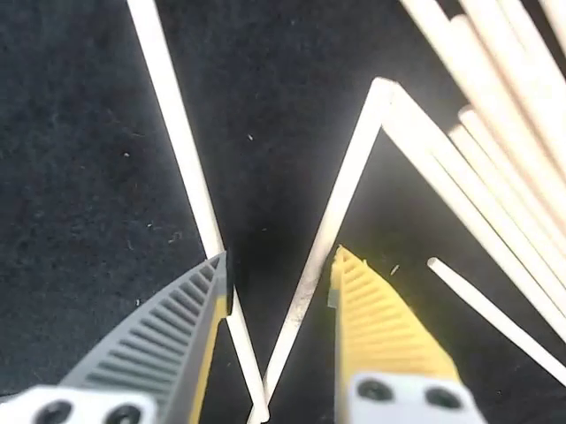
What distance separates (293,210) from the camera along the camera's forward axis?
0.415ft

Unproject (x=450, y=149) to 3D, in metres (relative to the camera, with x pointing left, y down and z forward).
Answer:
(-0.050, -0.019, 0.119)

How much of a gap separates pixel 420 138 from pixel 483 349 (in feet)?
0.303

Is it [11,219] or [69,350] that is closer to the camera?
[11,219]

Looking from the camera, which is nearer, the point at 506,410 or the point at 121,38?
the point at 121,38

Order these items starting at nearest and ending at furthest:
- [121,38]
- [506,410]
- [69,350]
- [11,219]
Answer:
[121,38] → [11,219] → [69,350] → [506,410]

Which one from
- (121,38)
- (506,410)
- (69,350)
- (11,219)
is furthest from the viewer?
(506,410)

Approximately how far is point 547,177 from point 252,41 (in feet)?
0.315

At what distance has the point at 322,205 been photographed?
12.6cm

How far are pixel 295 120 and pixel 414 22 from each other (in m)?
0.039

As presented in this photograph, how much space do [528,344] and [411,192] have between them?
8.6cm

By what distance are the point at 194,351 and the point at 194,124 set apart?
0.201 feet

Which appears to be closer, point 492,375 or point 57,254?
point 57,254

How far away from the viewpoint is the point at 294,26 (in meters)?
0.103

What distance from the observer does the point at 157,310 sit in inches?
3.85

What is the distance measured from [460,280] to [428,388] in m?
0.074

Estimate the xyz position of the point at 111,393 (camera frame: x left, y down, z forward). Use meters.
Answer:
(0.031, 0.033, 0.073)

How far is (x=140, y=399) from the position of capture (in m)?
0.072

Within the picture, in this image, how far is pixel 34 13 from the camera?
0.100m

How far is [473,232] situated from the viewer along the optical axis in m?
0.132

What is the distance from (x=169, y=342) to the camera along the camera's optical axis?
0.089m

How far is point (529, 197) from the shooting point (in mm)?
126

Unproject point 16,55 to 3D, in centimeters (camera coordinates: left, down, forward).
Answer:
(7.0, -4.1, 10.4)
